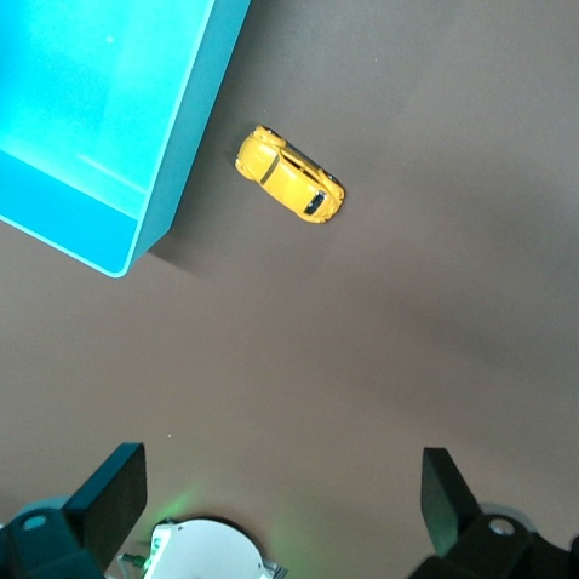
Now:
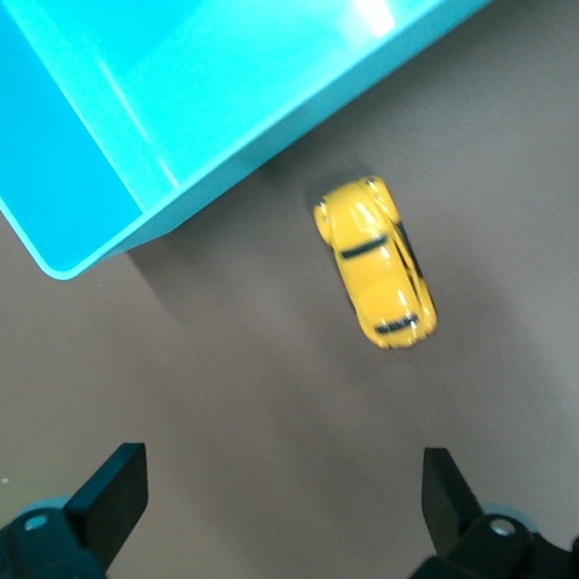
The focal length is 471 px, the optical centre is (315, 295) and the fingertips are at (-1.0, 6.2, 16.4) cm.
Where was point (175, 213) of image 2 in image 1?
[159, 213]
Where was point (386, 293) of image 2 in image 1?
[295, 188]
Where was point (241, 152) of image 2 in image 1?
[168, 150]
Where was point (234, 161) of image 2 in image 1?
[169, 159]
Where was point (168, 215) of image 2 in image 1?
[155, 215]
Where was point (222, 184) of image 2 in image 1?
[175, 181]
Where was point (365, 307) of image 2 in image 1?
[291, 203]
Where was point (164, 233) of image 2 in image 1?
[166, 230]
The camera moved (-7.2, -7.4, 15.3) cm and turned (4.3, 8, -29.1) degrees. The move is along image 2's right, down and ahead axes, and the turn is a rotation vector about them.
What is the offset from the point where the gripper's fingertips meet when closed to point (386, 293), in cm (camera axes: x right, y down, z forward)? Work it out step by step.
In image 1: (295, 188)
Lens distortion: small
Corrected for the turn = (295, 188) rotated by (-4.3, -8, 29.1) degrees = (278, 210)
Shift in x = 278 − 386 = -108 px
Pixels from centre = 278 − 315 = -37 px
Depth = (focal length × move right − pixels from centre × move ahead) / shift = (471 × (-7.2) − (-37) × 15.3) / (-108) = (-3391.2 − (-566.1)) / (-108) = -2825.1 / (-108) = 26.2 cm
Right of the camera = (x − centre x) × depth / focal length = (386 − 315) × 26.2 / 471 = 3.9 cm
Down from the camera = (y − centre y) × depth / focal length = (293 − 295) × 26.2 / 471 = -0.1 cm
From the fingertips = (right, down, depth) − fingertips = (3.9, -0.1, 26.2) − (-1.0, 6.2, 16.4) = (4.9, -6.3, 9.8) cm
Would closing now pinch that exact spot? no
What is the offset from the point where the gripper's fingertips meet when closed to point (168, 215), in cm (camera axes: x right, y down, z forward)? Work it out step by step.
In image 1: (155, 215)
Lens distortion: small
Corrected for the turn = (155, 215) rotated by (-4.3, -8, 29.1) degrees = (138, 160)
Shift in y = 160 − 215 = -55 px
Pixels from centre = 160 − 295 = -135 px
Depth = (focal length × move down − pixels from centre × move ahead) / shift = (471 × (-7.4) − (-135) × 15.3) / (-55) = (-3485.4 − (-2065.5)) / (-55) = -1419.9 / (-55) = 25.8 cm
Right of the camera = (x − centre x) × depth / focal length = (168 − 315) × 25.8 / 471 = -8.1 cm
Down from the camera = (y − centre y) × depth / focal length = (215 − 295) × 25.8 / 471 = -4.4 cm
From the fingertips = (right, down, depth) − fingertips = (-8.1, -4.4, 25.8) − (-1.0, 6.2, 16.4) = (-7.1, -10.6, 9.4) cm
Would closing now pinch that exact spot? no
